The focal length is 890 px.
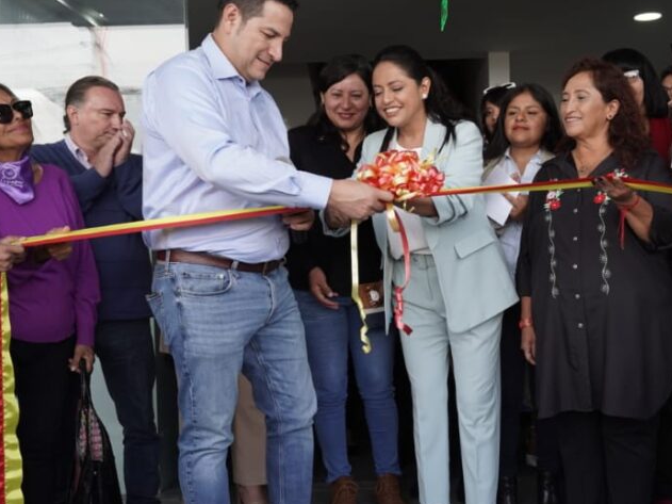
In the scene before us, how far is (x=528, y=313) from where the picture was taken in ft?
11.6

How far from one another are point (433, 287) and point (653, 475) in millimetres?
1157

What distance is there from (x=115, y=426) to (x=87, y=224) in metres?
1.44

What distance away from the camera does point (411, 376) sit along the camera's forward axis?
367 cm

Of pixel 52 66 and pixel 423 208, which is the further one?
pixel 52 66

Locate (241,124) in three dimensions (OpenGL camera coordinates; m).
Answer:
(-0.32, 0.43, -3.10)

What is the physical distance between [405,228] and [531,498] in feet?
5.33

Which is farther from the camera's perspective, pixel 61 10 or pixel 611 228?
pixel 61 10

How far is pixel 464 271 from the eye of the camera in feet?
11.3

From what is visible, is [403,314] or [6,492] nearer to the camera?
[6,492]

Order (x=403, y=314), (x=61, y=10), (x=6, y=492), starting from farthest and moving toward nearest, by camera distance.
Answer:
1. (x=61, y=10)
2. (x=403, y=314)
3. (x=6, y=492)

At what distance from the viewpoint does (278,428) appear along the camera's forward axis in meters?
3.28

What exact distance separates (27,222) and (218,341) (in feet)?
2.71

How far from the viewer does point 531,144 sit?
4.14m

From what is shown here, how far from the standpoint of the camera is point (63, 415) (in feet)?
11.1

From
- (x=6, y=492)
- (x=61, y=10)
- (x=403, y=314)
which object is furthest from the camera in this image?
(x=61, y=10)

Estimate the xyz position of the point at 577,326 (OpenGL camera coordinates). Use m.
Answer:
(0.87, -0.27, -3.13)

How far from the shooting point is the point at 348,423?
18.3ft

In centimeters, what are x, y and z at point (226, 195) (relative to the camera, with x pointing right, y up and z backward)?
(-36, 19, -303)

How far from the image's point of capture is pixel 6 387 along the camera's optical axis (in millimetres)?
3006

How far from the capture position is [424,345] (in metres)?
3.60

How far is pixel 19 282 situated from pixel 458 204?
1.59m

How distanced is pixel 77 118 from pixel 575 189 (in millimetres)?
2046
